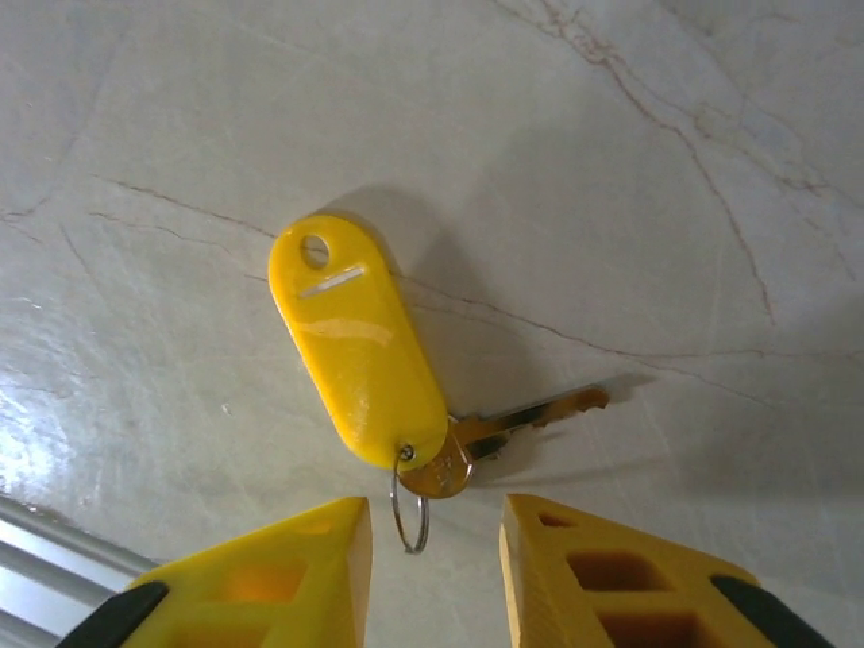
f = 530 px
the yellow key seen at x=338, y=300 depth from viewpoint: 91 millimeters
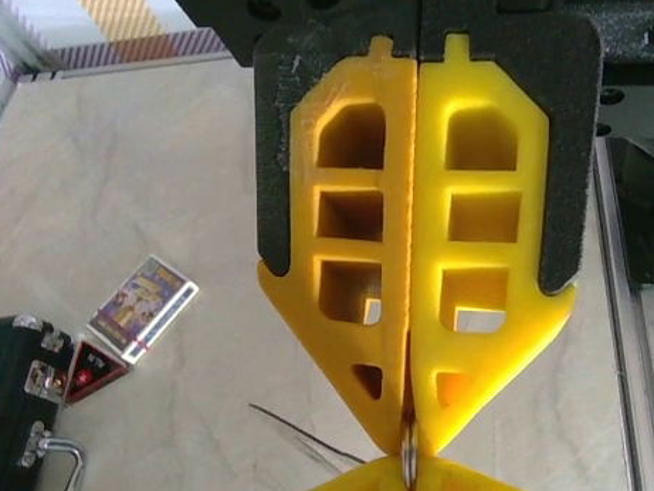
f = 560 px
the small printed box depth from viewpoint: 510 millimeters
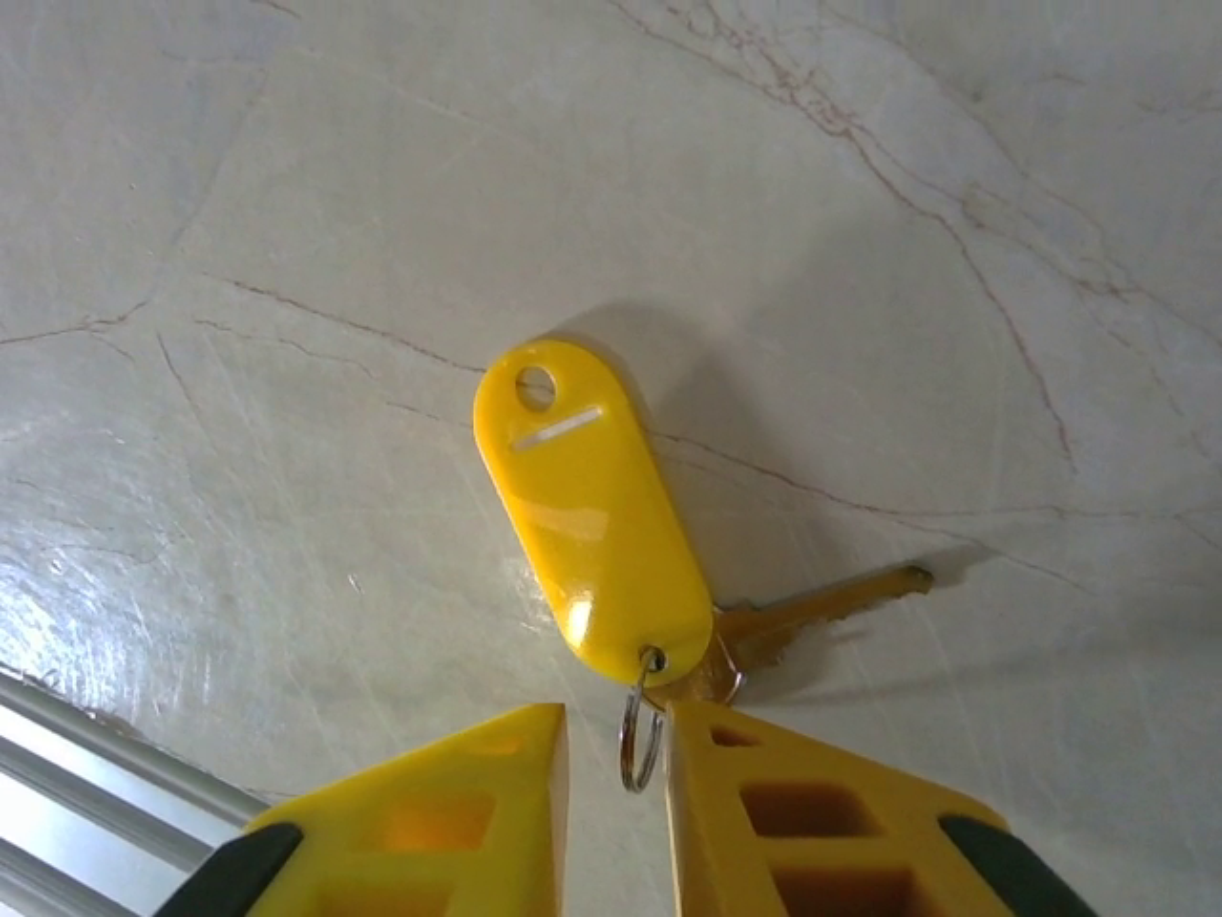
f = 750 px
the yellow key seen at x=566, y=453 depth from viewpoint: 98 millimeters
